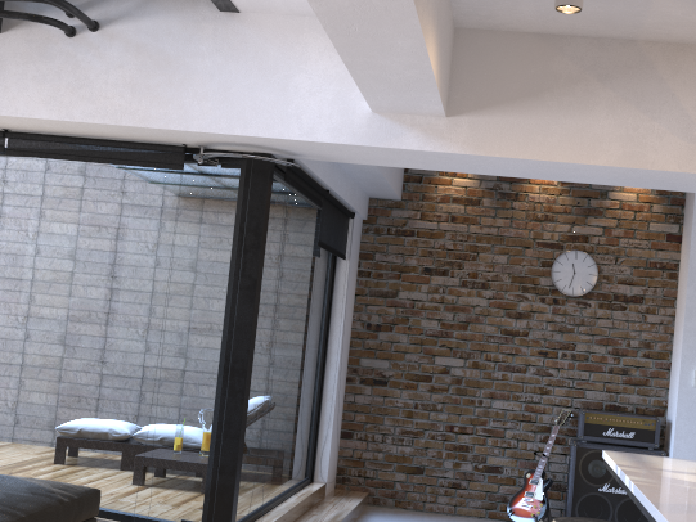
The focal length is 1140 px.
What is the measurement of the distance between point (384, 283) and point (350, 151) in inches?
135

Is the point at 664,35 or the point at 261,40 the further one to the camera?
the point at 261,40

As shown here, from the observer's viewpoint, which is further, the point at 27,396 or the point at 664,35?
the point at 27,396

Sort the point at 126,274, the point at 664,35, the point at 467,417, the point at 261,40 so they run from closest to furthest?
the point at 664,35 < the point at 261,40 < the point at 126,274 < the point at 467,417

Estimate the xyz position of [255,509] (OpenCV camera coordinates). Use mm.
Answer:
(-547, 1472, 6765)

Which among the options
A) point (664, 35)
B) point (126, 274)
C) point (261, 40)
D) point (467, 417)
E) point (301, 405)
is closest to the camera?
point (664, 35)

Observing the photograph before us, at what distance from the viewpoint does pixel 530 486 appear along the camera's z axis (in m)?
8.48

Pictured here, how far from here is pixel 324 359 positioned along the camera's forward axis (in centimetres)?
862

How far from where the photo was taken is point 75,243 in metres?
6.63

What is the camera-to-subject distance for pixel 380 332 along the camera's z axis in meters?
9.06

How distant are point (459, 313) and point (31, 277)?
140 inches

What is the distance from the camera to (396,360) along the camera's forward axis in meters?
9.03

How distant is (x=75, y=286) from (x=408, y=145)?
226cm

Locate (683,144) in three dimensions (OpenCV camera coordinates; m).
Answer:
(1.58, -0.55, 5.32)

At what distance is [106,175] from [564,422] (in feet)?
13.4

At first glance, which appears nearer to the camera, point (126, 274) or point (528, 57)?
point (528, 57)

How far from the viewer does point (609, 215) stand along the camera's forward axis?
8885 mm

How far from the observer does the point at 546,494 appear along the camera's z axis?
8425 mm

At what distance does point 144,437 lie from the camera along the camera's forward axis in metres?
6.30

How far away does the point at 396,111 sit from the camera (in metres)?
5.47

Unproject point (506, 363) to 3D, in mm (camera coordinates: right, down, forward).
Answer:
(1242, 802, 8909)

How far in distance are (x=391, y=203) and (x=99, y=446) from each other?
355 cm

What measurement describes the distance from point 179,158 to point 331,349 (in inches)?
114
